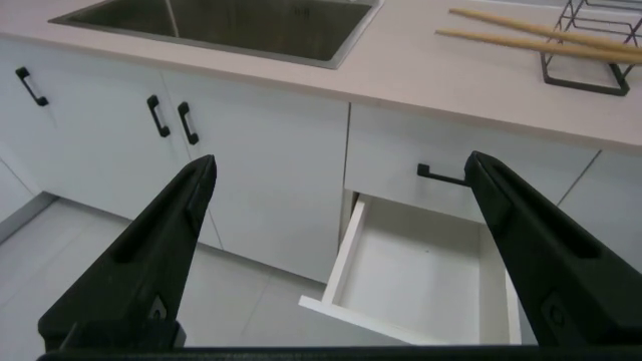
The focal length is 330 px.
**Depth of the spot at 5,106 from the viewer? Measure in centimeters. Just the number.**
89.7

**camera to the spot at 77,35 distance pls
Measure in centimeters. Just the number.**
68.2

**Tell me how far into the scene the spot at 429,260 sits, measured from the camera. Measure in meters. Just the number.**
0.775

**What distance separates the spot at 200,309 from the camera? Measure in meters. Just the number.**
1.016

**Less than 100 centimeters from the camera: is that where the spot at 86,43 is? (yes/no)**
Yes

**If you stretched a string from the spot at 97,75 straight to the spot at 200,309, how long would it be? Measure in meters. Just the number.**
0.708

